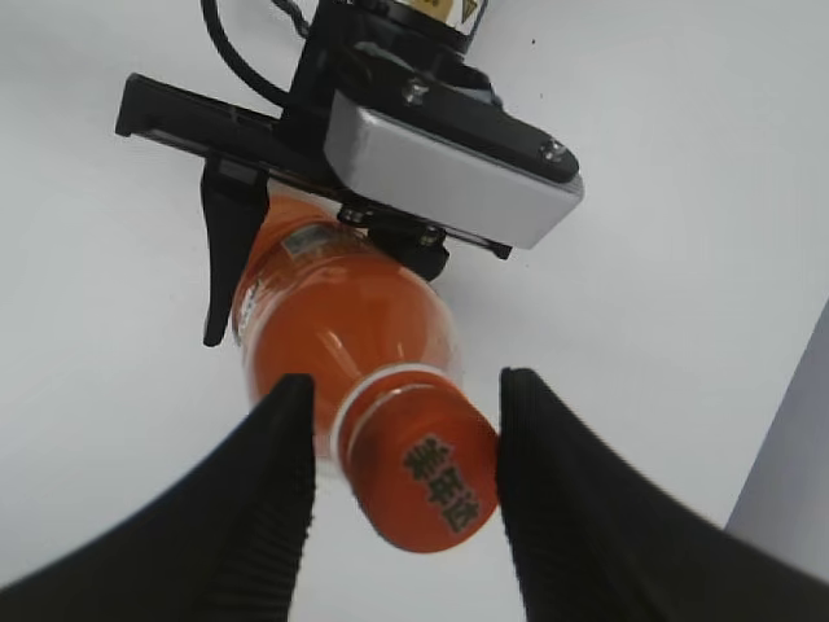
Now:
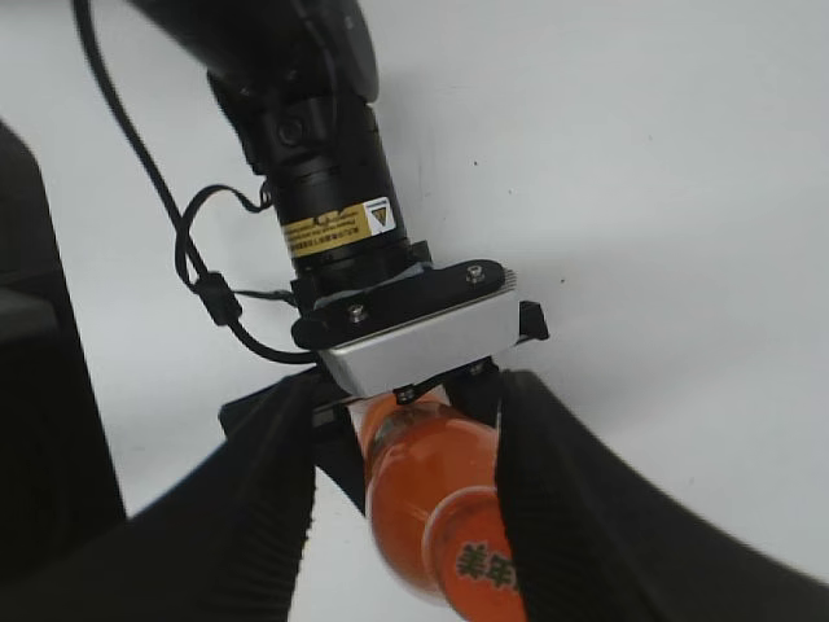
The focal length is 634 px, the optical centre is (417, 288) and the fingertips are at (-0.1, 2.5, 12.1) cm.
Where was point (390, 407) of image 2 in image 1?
[321, 215]
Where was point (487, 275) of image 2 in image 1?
[564, 160]
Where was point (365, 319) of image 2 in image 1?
[418, 106]
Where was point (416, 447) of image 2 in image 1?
[361, 282]
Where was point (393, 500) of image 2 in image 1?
[311, 324]
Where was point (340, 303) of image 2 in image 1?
[393, 66]
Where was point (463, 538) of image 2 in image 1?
[429, 427]
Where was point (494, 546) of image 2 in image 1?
[456, 456]
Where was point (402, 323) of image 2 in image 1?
[451, 141]
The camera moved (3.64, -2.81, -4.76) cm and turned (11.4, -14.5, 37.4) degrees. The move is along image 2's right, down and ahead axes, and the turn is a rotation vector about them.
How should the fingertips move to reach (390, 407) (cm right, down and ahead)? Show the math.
In image 1: (321, 215)
Lens distortion: small
With the camera's turn undone = (321, 215) rotated by (-11.4, 14.5, -37.4) degrees = (487, 356)
Disparity in x = 487 - 390 = 97 px
Pixels from centre = 487 - 417 = 70 px
Depth = (focal length * move right - pixels from centre * move ahead) / disparity = (634 * 3.64 - 70 * (-4.76)) / 97 = (2307.76 - (-333.2)) / 97 = 2640.96 / 97 = 27.2 cm
Right of the camera = (x - centre x) * depth / focal length = (390 - 417) * 27.2 / 634 = -1.2 cm
Down from the camera = (y - centre y) * depth / focal length = (407 - 288) * 27.2 / 634 = 5.1 cm
From the fingertips = (right, down, depth) - fingertips = (-1.2, 5.1, 27.2) - (-0.1, 2.5, 12.1) = (-1.1, 2.6, 15.1) cm
Between the fingers? no
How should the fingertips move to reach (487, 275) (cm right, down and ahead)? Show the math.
In image 1: (564, 160)
Lens distortion: small
With the camera's turn undone = (564, 160) rotated by (-11.4, 14.5, -37.4) degrees = (651, 158)
Disparity in x = 651 - 487 = 164 px
Pixels from centre = 651 - 417 = 234 px
Depth = (focal length * move right - pixels from centre * move ahead) / disparity = (634 * 3.64 - 234 * (-4.76)) / 164 = (2307.76 - (-1113.84)) / 164 = 3421.6 / 164 = 20.9 cm
Right of the camera = (x - centre x) * depth / focal length = (487 - 417) * 20.9 / 634 = 2.3 cm
Down from the camera = (y - centre y) * depth / focal length = (275 - 288) * 20.9 / 634 = -0.4 cm
From the fingertips = (right, down, depth) - fingertips = (2.3, -0.4, 20.9) - (-0.1, 2.5, 12.1) = (2.4, -2.9, 8.8) cm
Between the fingers? no
